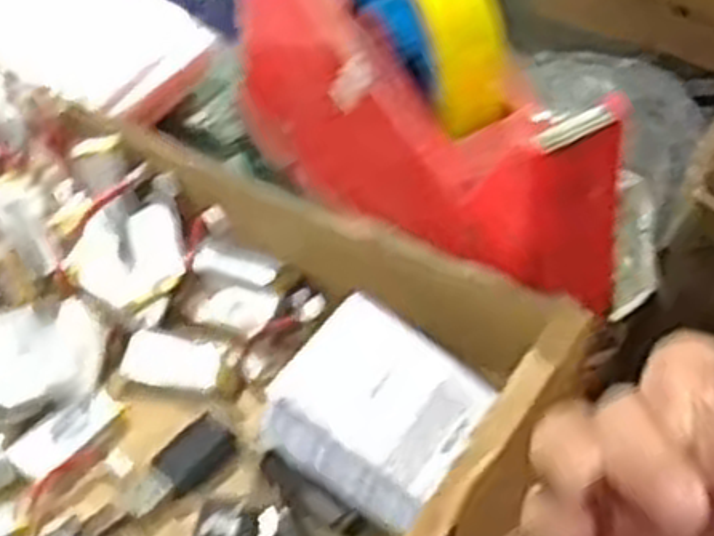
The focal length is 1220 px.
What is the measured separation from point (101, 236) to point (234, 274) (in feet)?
0.183

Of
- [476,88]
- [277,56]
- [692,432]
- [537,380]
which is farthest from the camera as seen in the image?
[277,56]

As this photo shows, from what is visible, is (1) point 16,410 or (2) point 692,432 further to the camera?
(1) point 16,410

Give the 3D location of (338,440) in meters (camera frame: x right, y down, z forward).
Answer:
(-0.006, 0.057, 0.406)

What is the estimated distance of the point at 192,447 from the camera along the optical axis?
1.426 ft

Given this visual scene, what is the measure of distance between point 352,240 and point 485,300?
2.19 inches

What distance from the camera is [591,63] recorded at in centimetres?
121.3

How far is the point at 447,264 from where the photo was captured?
432mm

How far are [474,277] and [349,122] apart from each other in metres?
0.086

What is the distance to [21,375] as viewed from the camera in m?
0.439

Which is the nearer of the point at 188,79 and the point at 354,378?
the point at 354,378

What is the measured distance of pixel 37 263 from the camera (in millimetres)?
463

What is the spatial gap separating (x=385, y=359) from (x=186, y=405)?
7.6 centimetres

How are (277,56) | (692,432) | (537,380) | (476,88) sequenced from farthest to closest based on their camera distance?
(277,56)
(476,88)
(537,380)
(692,432)

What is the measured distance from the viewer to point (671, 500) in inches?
11.11

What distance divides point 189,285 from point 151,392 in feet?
0.152

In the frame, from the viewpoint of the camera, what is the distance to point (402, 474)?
40.6cm

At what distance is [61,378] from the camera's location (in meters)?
0.434

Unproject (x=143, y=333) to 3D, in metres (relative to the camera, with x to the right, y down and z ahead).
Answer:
(-0.081, 0.025, 0.464)

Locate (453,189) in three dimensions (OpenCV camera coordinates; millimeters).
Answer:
(35, -29, 446)

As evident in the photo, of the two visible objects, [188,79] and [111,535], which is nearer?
[111,535]

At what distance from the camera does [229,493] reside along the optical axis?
423mm

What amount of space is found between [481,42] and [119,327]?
0.172 meters
